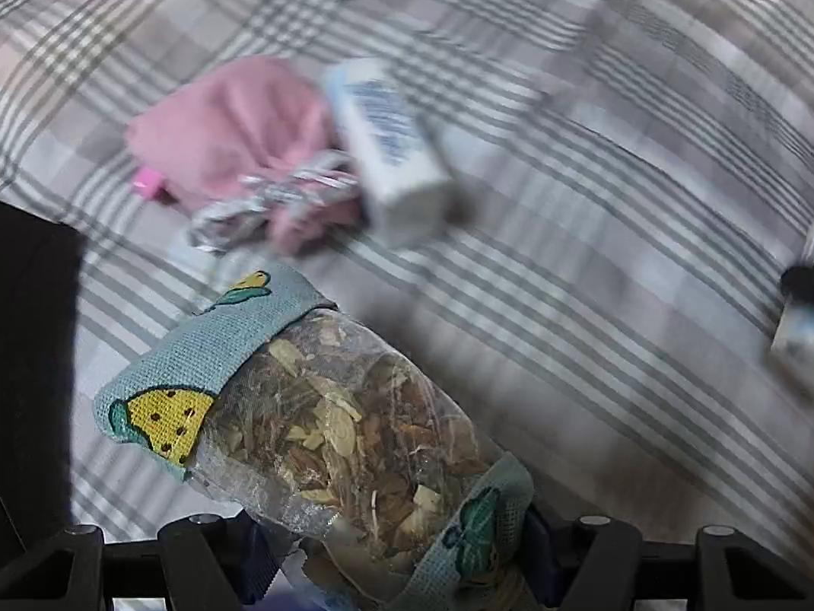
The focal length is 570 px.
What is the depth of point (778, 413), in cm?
24.3
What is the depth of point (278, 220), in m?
0.22
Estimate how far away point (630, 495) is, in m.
0.22
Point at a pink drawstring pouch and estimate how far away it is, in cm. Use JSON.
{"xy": [239, 131], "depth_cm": 21.4}
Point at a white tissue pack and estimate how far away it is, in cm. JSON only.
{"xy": [391, 154], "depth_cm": 20.4}
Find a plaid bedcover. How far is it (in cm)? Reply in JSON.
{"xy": [589, 116], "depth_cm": 27.8}
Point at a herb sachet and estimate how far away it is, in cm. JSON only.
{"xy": [322, 428], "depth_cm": 11.1}
